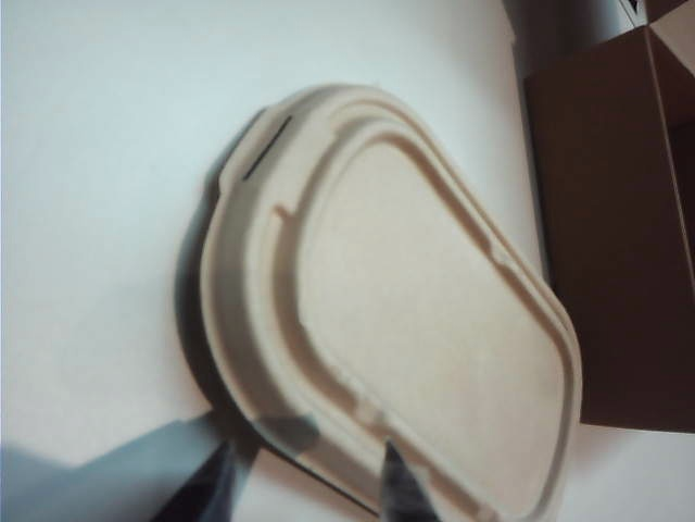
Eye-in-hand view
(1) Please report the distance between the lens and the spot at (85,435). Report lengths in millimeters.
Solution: 98
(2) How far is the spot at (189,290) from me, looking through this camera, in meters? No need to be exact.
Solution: 0.12
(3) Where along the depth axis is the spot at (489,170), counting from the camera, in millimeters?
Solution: 229
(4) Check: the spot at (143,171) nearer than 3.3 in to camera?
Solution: No
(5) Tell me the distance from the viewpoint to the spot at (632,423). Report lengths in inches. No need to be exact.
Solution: 9
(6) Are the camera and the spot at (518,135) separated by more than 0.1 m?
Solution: Yes
